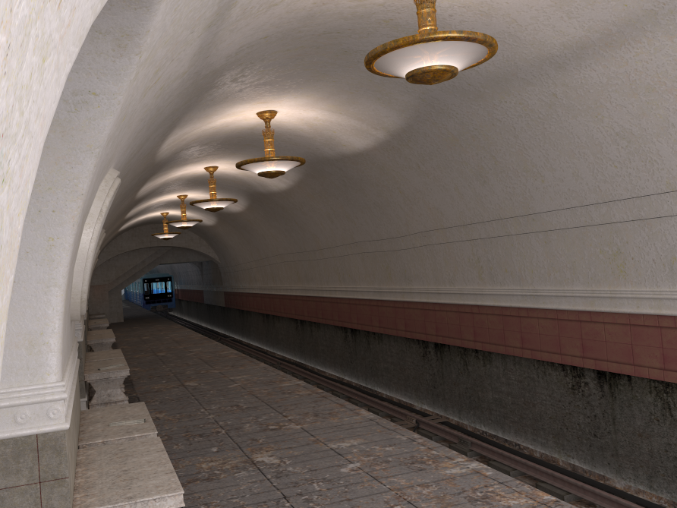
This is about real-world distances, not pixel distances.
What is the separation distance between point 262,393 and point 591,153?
215 inches

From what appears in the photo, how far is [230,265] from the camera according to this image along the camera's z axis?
27.0 meters

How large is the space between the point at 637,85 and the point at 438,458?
3720mm

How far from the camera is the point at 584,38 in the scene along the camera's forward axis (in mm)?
5844

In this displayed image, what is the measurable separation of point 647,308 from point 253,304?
720 inches

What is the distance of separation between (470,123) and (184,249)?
24.0 metres

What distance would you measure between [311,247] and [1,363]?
617 inches

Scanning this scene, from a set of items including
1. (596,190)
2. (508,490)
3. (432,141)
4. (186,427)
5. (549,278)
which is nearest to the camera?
(508,490)

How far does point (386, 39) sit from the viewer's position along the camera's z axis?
683 cm

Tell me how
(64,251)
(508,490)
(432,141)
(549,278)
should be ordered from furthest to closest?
(432,141) → (549,278) → (508,490) → (64,251)

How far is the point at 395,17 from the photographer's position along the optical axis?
6.26 m

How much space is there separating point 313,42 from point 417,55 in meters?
2.22

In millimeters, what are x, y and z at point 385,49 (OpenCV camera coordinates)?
(338, -1455, 4772)

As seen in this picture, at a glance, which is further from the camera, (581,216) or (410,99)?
(410,99)

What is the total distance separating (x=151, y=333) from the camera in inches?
856

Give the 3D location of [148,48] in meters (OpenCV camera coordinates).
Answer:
(-0.89, -0.96, 3.13)

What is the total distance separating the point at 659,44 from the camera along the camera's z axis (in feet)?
17.9

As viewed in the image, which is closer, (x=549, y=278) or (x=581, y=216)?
(x=581, y=216)

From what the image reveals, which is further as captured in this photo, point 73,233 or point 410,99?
point 410,99

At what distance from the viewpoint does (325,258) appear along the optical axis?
52.5 feet

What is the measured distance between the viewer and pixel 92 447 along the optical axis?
515 centimetres

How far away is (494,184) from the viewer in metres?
8.78

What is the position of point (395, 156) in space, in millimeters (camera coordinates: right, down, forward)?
(869, -1476, 10201)
